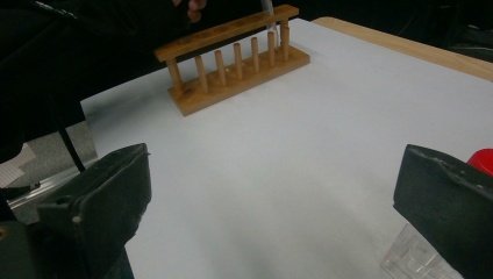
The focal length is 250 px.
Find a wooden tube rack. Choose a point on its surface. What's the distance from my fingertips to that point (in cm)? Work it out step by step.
Where the fingertips would meet: pixel (266, 154), depth ≈ 11.2 cm
Wooden tube rack: pixel (198, 93), depth ≈ 38.6 cm
Forward = object depth − fingertip depth = 38.6 − 11.2 = 27.4 cm
Right of the fingertips ≈ -8.2 cm
Down from the fingertips ≈ -7.6 cm
Distance = √(forward² + right² + down²) = √(27.4² + (-8.2)² + (-7.6)²) = 29.6 cm
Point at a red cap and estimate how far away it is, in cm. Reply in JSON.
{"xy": [479, 161], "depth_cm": 11.4}
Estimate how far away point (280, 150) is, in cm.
30.4
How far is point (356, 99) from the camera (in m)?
0.359
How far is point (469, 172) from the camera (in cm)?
6.6
